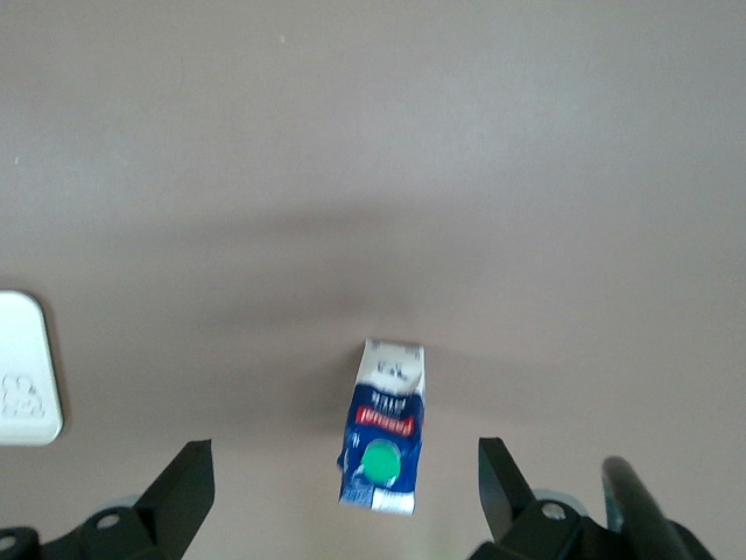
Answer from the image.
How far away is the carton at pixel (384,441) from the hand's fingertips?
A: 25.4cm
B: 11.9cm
A
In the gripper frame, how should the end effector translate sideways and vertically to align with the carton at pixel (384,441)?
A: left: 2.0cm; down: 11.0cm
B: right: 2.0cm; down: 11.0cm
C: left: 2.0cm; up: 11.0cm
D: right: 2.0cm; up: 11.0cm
B
